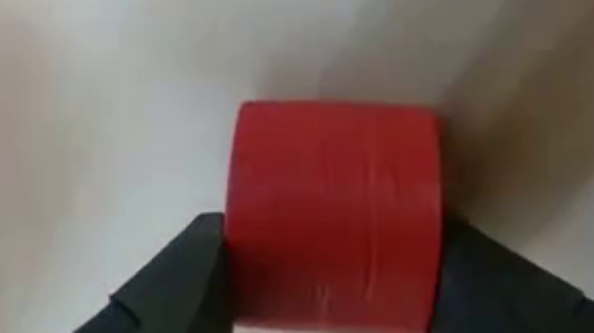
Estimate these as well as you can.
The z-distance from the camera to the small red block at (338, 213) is 3.4 inches.
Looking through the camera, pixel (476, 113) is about 3.9 inches away.
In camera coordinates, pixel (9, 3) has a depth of 3.9 inches.
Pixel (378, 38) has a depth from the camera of 3.7 inches.
